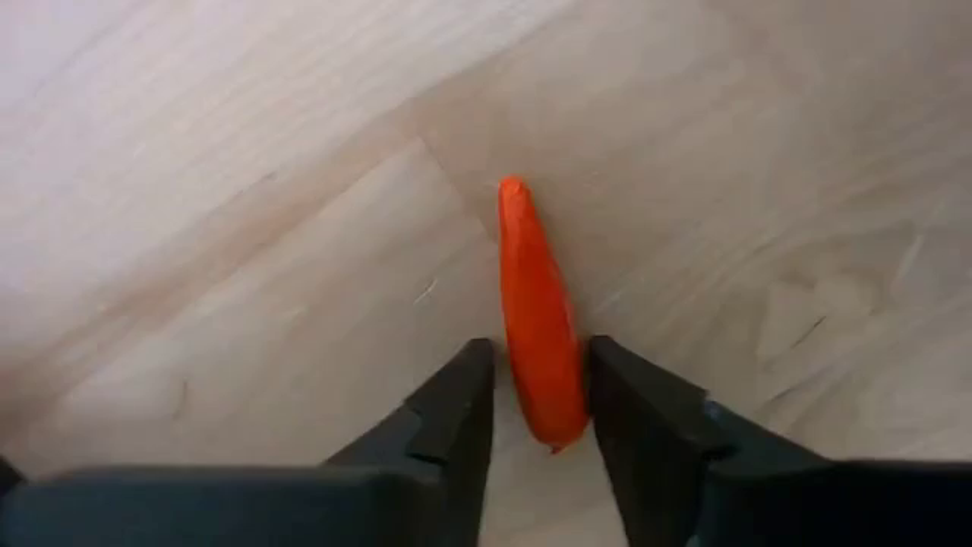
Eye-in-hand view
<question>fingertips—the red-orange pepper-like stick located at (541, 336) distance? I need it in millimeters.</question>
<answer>20</answer>
